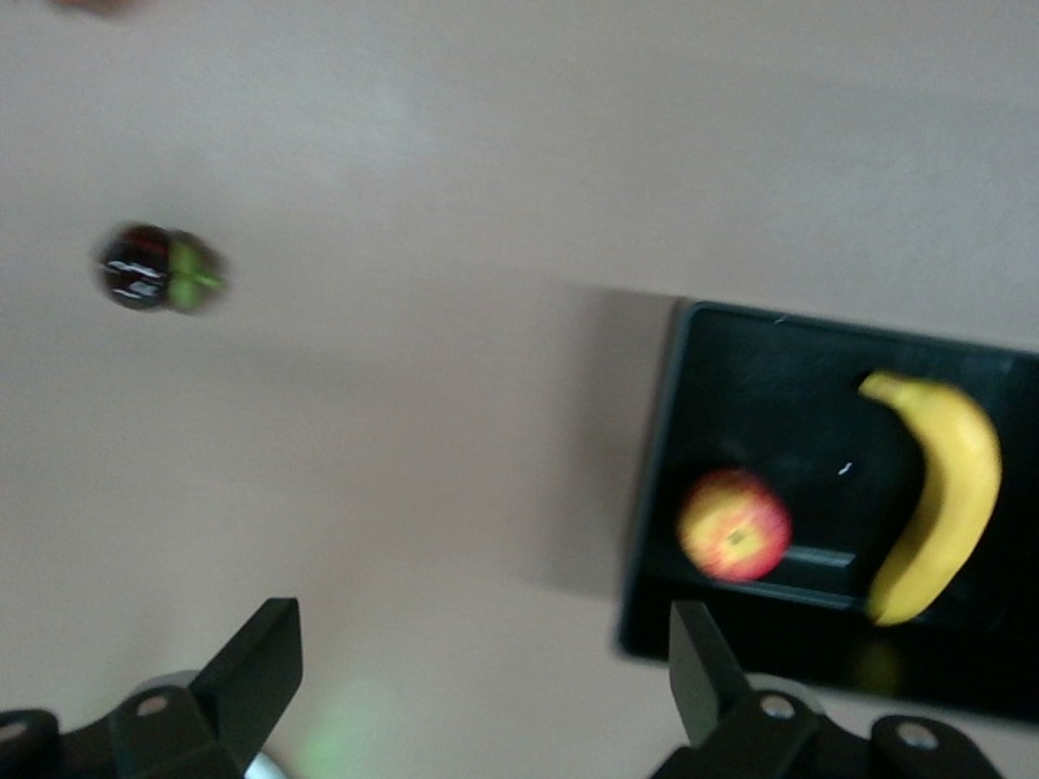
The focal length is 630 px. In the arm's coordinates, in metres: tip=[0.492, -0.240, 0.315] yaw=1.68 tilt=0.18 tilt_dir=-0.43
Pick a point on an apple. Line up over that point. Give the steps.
Apple: pixel (734, 523)
Where the gripper would land: (549, 377)
Gap right in the picture ≈ 0.126 m
Gap up in the picture ≈ -0.085 m
Picture right, in the arm's axes = (cos(yaw), sin(yaw)) = (cos(1.68), sin(1.68)) = (-0.109, 0.994)
Picture up, in the arm's axes = (-sin(yaw), cos(yaw)) = (-0.994, -0.109)
Move = gap right × picture right + gap up × picture up = 0.126 × (-0.109, 0.994) + (-0.085) × (-0.994, -0.109) = (0.071, 0.135) m
New position = tip + move = (0.492, -0.240) + (0.071, 0.135) = (0.563, -0.105) m
Length of the move = √(0.071² + 0.135²) = 0.153 m
Lined up before the move (within 0.02 m)? 0.153 ≥ 0.02, so no
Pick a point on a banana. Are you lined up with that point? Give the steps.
Banana: pixel (953, 430)
Where the gripper would land: (549, 377)
Gap right in the picture ≈ 0.275 m
Gap up in the picture ≈ -0.029 m
Picture right, in the arm's axes = (cos(yaw), sin(yaw)) = (cos(1.68), sin(1.68)) = (-0.109, 0.994)
Picture up, in the arm's axes = (-sin(yaw), cos(yaw)) = (-0.994, -0.109)
Move = gap right × picture right + gap up × picture up = 0.275 × (-0.109, 0.994) + (-0.029) × (-0.994, -0.109) = (-0.001, 0.277) m
New position = tip + move = (0.492, -0.240) + (-0.001, 0.277) = (0.491, 0.037) m
Length of the move = √((-0.001)² + 0.277²) = 0.277 m
Lined up (within 0.02 m)? 0.277 ≥ 0.02, so no
